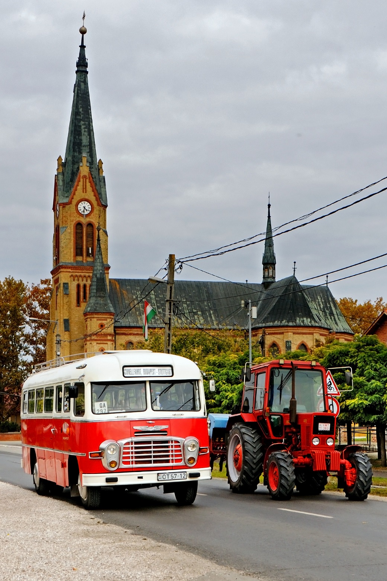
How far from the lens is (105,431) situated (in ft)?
44.0

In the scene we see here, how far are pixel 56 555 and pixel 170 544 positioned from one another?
1487 millimetres

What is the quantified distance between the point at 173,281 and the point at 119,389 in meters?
14.2

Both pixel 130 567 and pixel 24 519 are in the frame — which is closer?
pixel 130 567

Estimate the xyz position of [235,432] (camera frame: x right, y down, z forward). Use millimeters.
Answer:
(890, 3024, 16548)

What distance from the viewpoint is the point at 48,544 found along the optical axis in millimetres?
9743

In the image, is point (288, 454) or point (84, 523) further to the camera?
point (288, 454)

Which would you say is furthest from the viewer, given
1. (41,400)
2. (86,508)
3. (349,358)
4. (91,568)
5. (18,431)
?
(18,431)

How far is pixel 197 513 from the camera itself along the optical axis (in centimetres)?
1309

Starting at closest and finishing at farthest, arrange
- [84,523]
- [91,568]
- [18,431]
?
[91,568] → [84,523] → [18,431]

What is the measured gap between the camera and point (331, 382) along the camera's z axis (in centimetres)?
1626

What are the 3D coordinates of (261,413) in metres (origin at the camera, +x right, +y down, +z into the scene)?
(1.39, 2.53, 15.92)

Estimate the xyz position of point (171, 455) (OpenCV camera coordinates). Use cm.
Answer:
(-40, 291, 1369)

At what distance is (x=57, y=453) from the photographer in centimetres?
1566

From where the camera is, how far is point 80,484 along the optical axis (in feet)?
46.0

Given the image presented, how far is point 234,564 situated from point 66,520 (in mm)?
4674

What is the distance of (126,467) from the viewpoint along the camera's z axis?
524 inches

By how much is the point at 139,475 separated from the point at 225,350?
156 ft

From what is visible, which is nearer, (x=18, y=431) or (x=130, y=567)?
(x=130, y=567)

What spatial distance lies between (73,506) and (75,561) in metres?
6.33

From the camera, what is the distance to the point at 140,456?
530 inches

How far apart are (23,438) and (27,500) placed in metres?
4.22

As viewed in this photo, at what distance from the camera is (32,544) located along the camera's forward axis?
32.0ft
